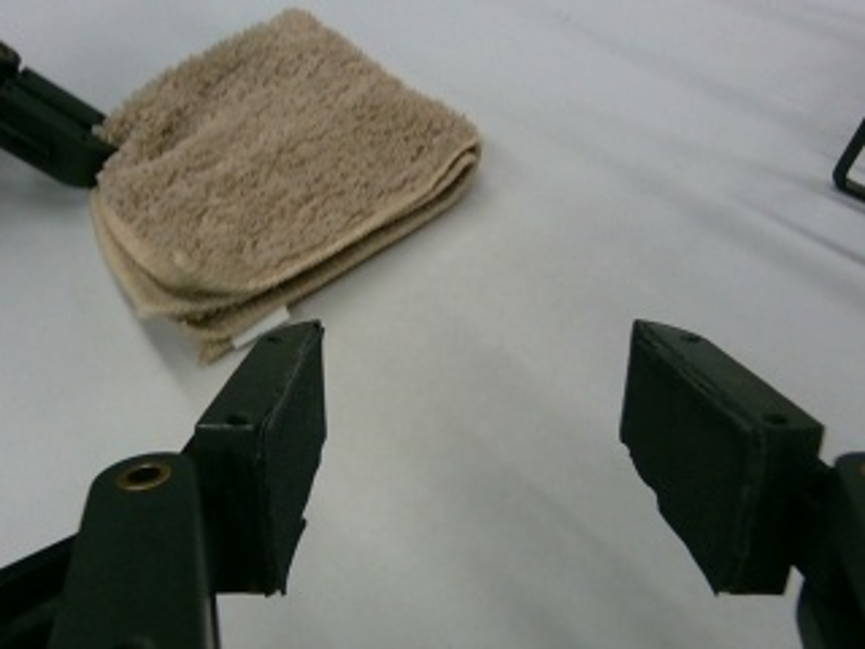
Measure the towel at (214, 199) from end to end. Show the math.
True size ≈ 13.0 cm
Edge pixels: (111, 266), (399, 80)
Size in pixels = √((399 - 111)² + (266 - 80)²) = 343 px
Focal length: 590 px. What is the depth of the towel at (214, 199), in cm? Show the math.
Distance = focal length × true size / size in pixels = 590 × 13.0 / 343 = 22.4 cm
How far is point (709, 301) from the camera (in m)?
0.183
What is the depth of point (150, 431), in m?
0.178
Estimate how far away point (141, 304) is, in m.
0.193
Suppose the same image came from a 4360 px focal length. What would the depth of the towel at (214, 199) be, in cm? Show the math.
Distance = focal length × true size / size in pixels = 4360 × 13.0 / 343 = 165.2 cm
